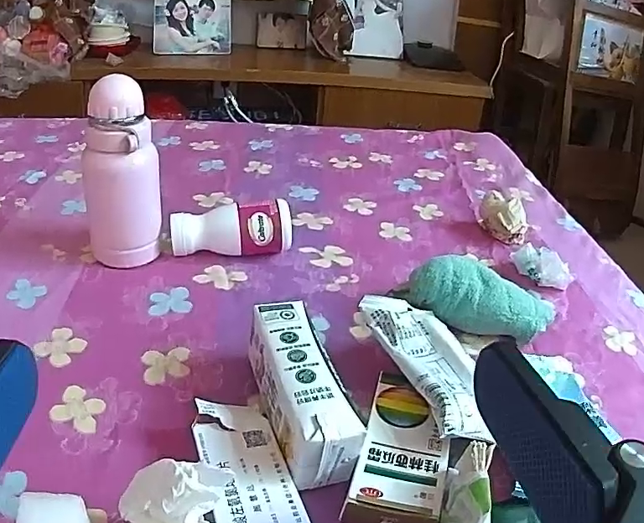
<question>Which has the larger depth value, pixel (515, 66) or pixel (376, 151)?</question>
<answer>Probably pixel (515, 66).</answer>
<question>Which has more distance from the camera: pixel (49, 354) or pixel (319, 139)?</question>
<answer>Pixel (319, 139) is more distant.</answer>
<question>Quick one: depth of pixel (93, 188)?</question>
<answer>Pixel (93, 188) sits about 39.9 centimetres away.</answer>
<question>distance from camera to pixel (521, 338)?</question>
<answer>It's roughly 40.0 centimetres from the lens.</answer>
